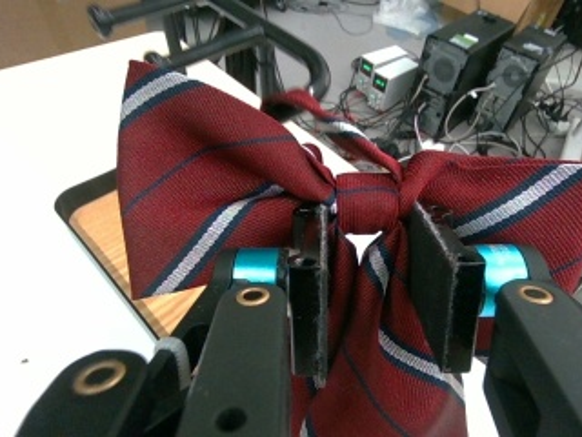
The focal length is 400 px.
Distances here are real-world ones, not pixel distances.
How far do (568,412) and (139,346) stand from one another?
0.873 feet

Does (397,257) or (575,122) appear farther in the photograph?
(575,122)

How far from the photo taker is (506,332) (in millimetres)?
63

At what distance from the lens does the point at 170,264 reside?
0.108 m

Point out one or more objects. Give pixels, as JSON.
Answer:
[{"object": "red striped bow tie", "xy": [215, 195]}]

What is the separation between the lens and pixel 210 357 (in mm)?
54

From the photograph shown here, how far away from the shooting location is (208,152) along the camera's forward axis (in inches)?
3.91

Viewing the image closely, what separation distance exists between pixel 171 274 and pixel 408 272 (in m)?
0.062

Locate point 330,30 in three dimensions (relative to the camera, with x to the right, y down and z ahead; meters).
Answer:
(0.209, -0.995, 2.069)

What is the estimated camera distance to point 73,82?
1.518ft

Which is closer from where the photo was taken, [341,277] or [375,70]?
[341,277]

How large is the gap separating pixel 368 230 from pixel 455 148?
4.894 feet

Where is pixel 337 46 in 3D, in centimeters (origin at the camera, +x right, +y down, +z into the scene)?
(23.4, -85.9, 195.5)

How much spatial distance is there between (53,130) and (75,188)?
0.429ft

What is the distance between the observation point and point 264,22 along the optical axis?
163 millimetres

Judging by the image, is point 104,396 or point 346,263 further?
point 346,263

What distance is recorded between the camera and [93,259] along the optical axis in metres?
0.310

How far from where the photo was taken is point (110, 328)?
27.6cm
